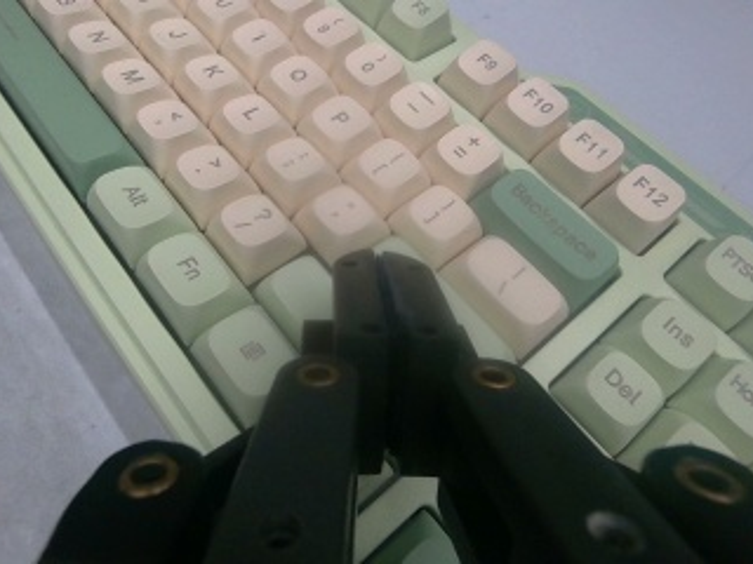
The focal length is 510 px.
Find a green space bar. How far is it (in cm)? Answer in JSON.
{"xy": [88, 149], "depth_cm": 12.2}
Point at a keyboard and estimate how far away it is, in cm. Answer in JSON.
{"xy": [231, 139], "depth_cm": 13.0}
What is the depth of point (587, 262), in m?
0.117
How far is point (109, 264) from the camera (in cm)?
11.5
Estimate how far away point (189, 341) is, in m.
0.108
